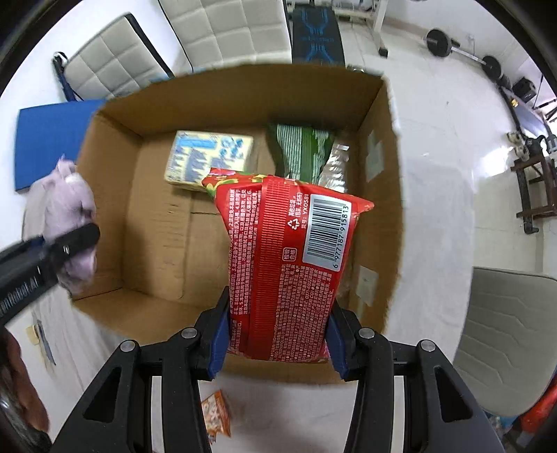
- please estimate depth for the surface at column 253, row 259
In cm, please.
= 8.6
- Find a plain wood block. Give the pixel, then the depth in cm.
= Plain wood block not found.
- Distance between the surface at column 178, row 385 and the surface at column 284, row 315 please
In cm, please.
= 5.5
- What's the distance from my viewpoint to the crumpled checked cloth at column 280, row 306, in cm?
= Not in the image.
- What's the camera's distance to the orange sachet at column 216, row 413, in cm?
= 22.0
